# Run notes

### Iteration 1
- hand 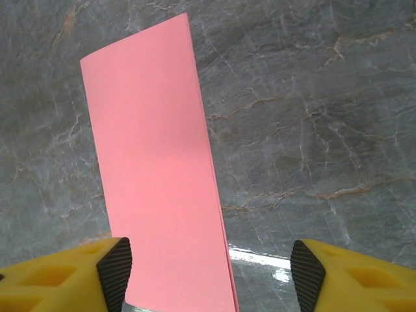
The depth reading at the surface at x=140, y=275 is nineteen centimetres.
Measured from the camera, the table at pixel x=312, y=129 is thirteen centimetres away.
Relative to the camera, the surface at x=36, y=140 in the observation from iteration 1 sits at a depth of twenty-three centimetres.
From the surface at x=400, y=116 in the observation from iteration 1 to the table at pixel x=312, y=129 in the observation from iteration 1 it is four centimetres.

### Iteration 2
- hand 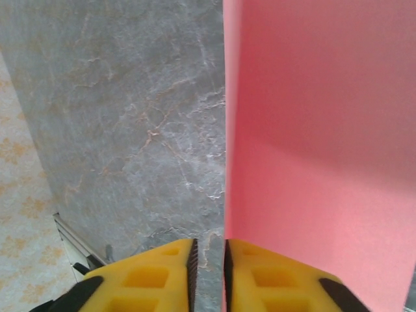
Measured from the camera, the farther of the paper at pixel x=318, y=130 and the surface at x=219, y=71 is the surface at x=219, y=71.
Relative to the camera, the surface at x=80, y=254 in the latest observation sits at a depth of fifty-six centimetres.
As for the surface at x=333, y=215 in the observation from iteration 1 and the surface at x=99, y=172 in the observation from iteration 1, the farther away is the surface at x=99, y=172 in the observation from iteration 1.

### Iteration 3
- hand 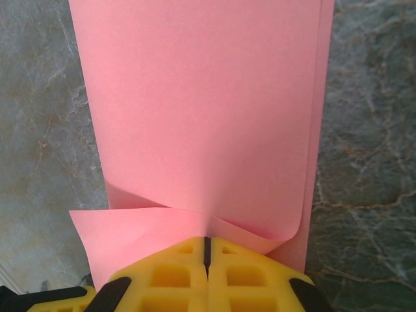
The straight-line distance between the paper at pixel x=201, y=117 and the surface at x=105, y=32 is five centimetres.
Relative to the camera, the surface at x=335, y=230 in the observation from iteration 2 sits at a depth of thirteen centimetres.
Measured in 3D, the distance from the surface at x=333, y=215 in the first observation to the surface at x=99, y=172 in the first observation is seventeen centimetres.
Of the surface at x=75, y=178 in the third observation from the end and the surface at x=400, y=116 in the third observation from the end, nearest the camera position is the surface at x=400, y=116 in the third observation from the end.
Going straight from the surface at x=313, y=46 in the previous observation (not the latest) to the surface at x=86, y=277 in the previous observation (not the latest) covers eleven centimetres.
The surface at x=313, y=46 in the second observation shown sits ten centimetres from the camera.
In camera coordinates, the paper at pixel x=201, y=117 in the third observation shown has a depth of eight centimetres.
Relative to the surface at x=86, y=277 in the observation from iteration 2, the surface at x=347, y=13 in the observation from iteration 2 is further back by three centimetres.
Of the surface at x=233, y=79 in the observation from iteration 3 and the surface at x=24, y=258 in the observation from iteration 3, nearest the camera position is the surface at x=233, y=79 in the observation from iteration 3.
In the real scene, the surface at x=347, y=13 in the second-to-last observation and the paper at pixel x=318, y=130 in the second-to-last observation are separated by five centimetres, point to point.
